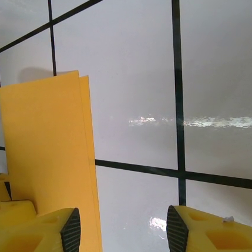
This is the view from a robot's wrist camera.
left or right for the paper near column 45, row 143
Left.

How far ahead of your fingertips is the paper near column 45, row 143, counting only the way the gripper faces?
8.9 cm.

